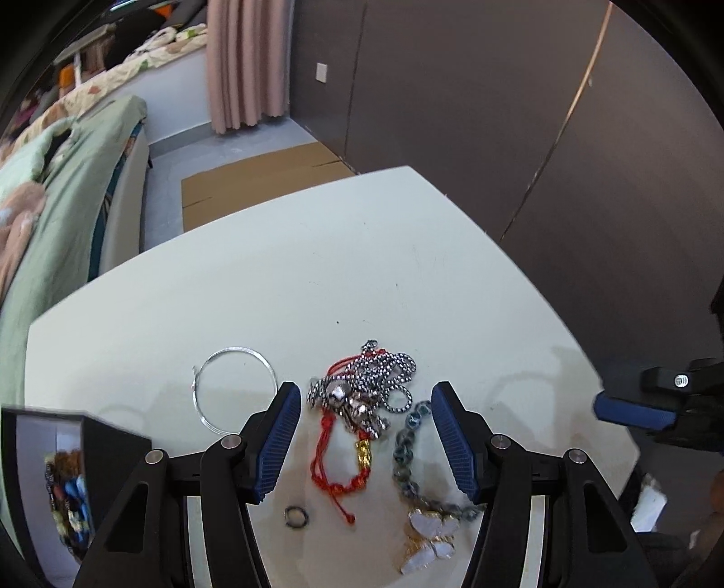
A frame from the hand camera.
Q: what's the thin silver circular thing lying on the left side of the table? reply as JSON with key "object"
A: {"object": "bangle"}
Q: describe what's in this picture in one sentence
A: A gripper is positioned over a white table with assorted jewelry on it, next to an open dark box, with a bed, a pink curtain and a dark wall in the background.
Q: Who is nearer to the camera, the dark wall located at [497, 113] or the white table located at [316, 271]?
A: white table
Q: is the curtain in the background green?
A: No, the curtain is pink.
